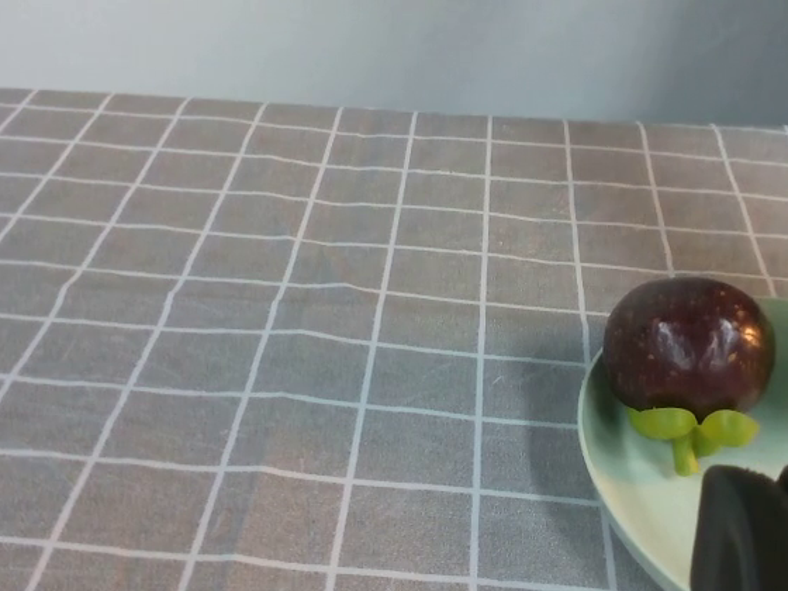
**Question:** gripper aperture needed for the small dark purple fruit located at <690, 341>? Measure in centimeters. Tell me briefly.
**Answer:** It measures about 6.2 cm.

